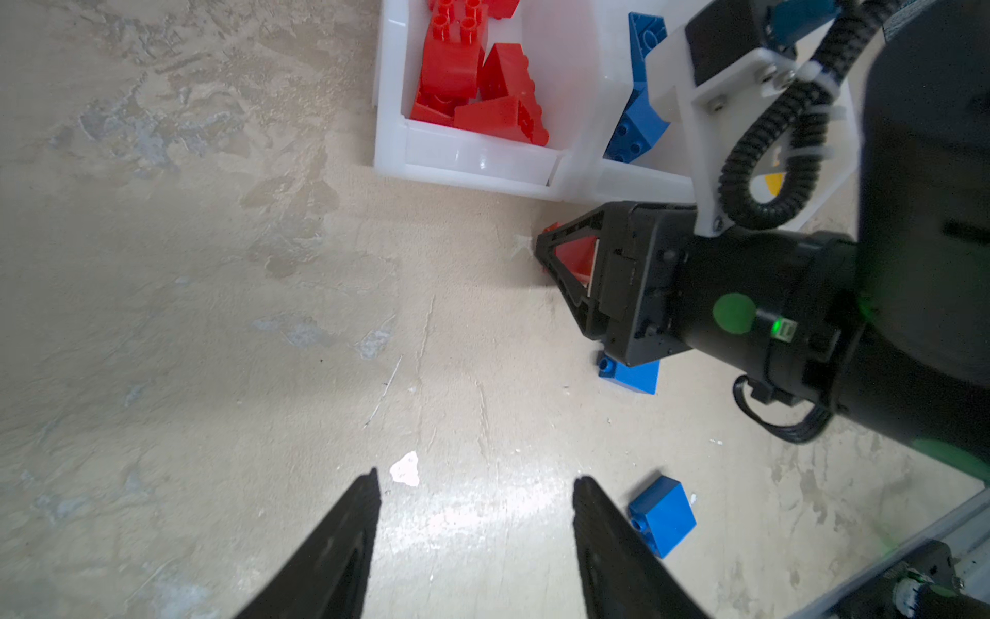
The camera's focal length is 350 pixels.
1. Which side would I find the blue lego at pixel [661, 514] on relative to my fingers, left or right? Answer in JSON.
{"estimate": "right"}
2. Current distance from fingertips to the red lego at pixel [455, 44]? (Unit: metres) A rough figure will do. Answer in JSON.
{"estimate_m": 0.21}
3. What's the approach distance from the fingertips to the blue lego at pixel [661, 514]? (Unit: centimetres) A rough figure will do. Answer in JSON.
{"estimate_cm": 9}
